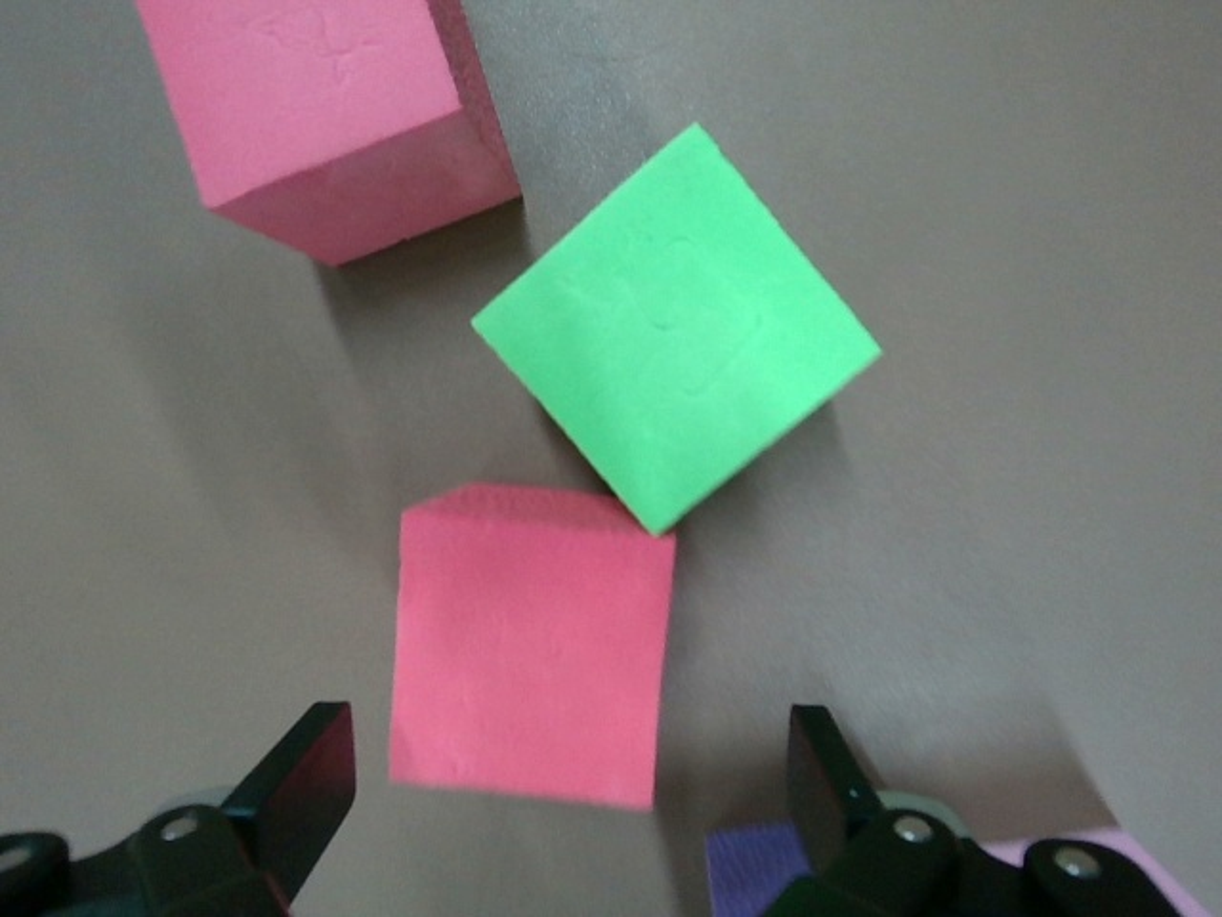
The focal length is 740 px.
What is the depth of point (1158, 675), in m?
0.21
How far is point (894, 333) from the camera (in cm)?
20.7
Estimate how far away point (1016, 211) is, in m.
0.20
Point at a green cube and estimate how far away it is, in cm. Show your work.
Position in the image: (676, 333)
Endpoints: (564, 429), (787, 238)
Size in the image = √((787 − 564)² + (429 − 238)²) = 294 px
True size ≈ 5.9 cm
Depth = focal length × true size / size in the image = 740 × 5.9 / 294 = 14.9 cm
